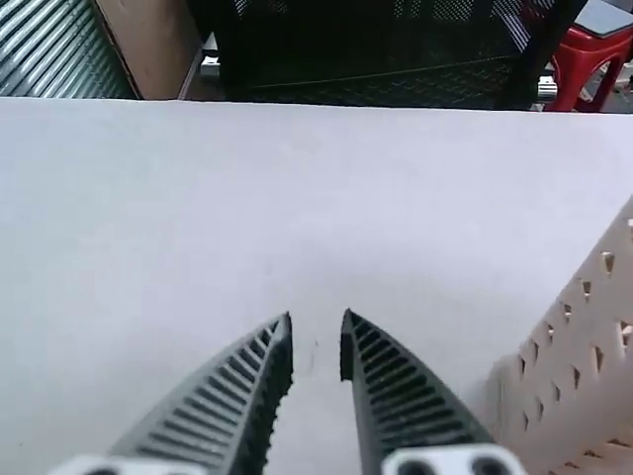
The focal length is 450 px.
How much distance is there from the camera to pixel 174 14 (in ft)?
3.891

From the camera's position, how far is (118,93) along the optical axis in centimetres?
107.4

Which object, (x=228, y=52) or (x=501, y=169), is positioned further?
(x=228, y=52)

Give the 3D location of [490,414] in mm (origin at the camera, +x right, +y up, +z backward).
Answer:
(87, -88, -225)

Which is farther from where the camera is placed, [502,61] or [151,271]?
[502,61]

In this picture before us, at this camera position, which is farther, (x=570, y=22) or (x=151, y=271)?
(x=570, y=22)

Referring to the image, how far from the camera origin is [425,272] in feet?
0.919

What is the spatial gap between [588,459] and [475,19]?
1.729 ft

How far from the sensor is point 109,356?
0.249 m

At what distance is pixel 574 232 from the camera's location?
0.307 metres

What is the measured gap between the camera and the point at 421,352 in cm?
24.6

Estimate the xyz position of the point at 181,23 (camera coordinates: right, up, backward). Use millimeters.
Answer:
(-374, 594, -1236)

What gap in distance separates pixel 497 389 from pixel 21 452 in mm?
239

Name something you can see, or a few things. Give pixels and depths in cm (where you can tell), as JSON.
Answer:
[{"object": "red stool", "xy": [593, 59], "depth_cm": 115.5}, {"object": "black mesh crate", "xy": [396, 50]}, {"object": "basket", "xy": [574, 376], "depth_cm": 15.9}]

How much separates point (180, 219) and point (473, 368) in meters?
0.204

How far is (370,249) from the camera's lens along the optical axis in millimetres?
291

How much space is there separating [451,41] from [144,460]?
60.0 centimetres

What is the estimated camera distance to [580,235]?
12.01 inches
